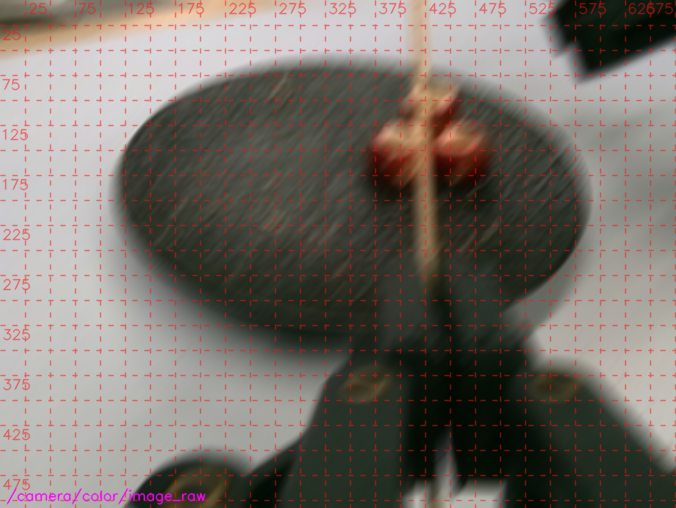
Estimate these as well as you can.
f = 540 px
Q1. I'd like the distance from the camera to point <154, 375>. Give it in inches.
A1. 7.3 inches

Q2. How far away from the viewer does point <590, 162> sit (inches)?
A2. 11.7 inches

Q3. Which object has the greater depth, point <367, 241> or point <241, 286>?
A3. Point <367, 241>

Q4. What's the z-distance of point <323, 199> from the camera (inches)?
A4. 9.8 inches

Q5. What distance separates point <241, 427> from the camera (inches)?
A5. 6.7 inches

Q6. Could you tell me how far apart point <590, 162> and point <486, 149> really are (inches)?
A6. 3.4 inches

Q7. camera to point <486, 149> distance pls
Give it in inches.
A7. 10.0 inches

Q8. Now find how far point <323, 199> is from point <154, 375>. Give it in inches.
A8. 4.2 inches

